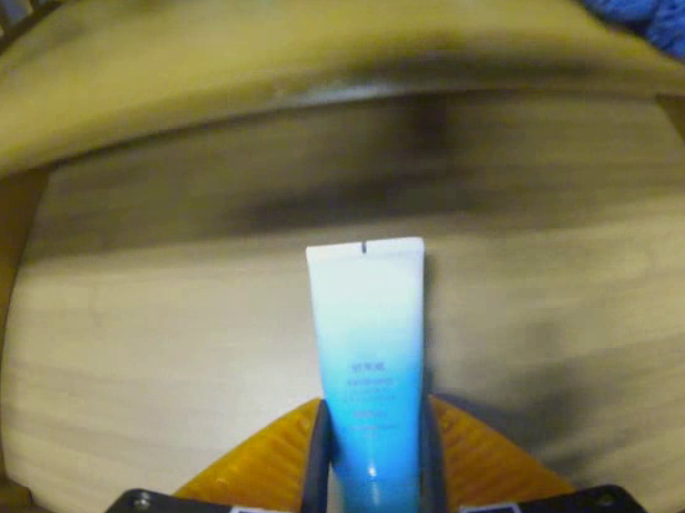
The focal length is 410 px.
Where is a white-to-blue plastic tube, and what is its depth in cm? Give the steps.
Pixel: (368, 364)
Edges: (322, 389), (424, 379)
Span in the image = √((424 - 322)² + (389 - 379)²) = 102 px
True span ≈ 3.4 cm
Distance = focal length · true span / span in the image = 410 · 3.4 / 102 = 13.7 cm
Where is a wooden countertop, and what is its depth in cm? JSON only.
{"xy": [317, 41], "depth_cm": 10.5}
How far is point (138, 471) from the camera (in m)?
0.144
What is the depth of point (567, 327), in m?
0.166
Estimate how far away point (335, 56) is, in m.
0.100
